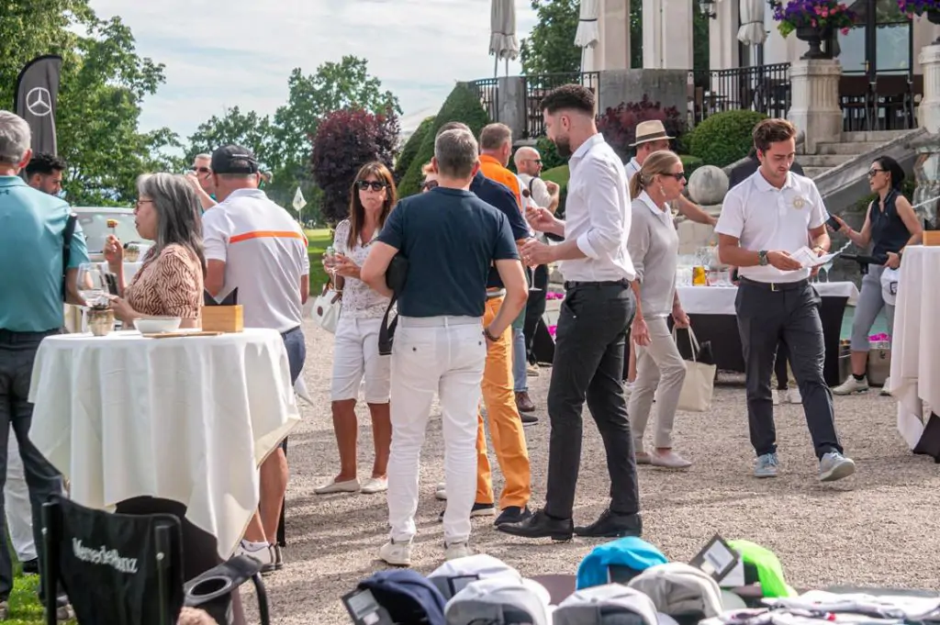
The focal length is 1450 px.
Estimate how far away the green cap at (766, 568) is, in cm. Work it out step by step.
Opposite edges: (728, 542), (796, 594)
Actual size ~ 27.8 cm
Apparent size = sqrt((796 - 728)**2 + (594 - 542)**2) = 86 px
Distance from the camera = focal length * actual size / apparent size = 1450 * 27.8 / 86 = 468.7 cm
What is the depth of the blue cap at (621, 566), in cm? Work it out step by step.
Opposite edges: (575, 586), (667, 558)
Actual size ~ 31.0 cm
Apparent size = sqrt((667 - 575)**2 + (586 - 558)**2) = 96 px
Distance from the camera = focal length * actual size / apparent size = 1450 * 31.0 / 96 = 468.2 cm
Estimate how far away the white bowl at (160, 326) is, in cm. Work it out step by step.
Opposite edges: (133, 325), (181, 322)
Actual size ~ 18.1 cm
Apparent size = sqrt((181 - 133)**2 + (325 - 322)**2) = 48 px
Distance from the camera = focal length * actual size / apparent size = 1450 * 18.1 / 48 = 546.8 cm
